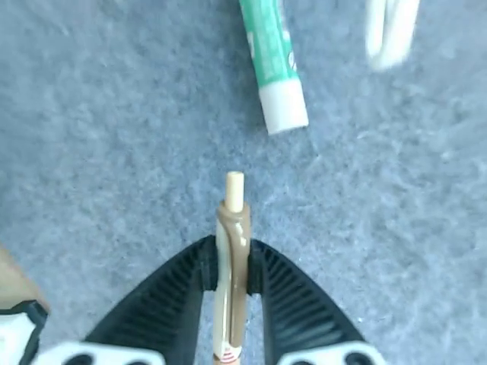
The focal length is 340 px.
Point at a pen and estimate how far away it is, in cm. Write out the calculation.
Pixel: (232, 217)
Opposite edges: (217, 267), (247, 268)
Apparent size = √((247 − 217)² + (268 − 267)²) = 30 px
Actual size ≈ 1.0 cm
Distance = focal length × actual size / apparent size = 340 × 1.0 / 30 = 11.3 cm
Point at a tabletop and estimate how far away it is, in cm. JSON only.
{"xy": [114, 138], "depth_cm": 18.1}
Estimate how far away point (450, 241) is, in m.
0.185
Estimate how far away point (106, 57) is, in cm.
17.8
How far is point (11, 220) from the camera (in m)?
0.182
